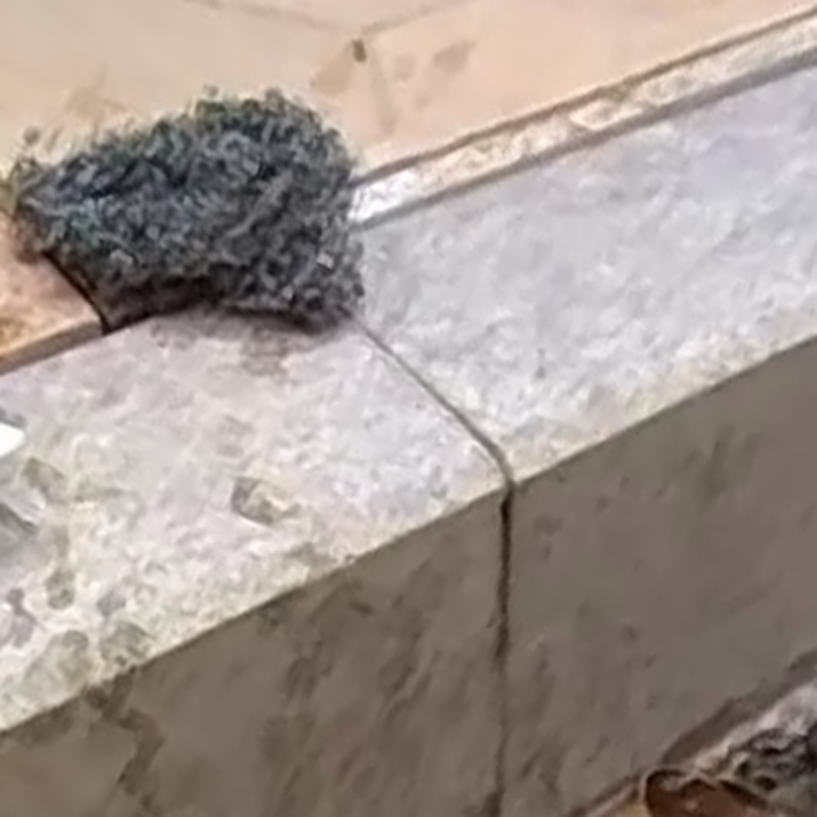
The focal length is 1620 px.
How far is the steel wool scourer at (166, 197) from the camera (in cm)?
49.6
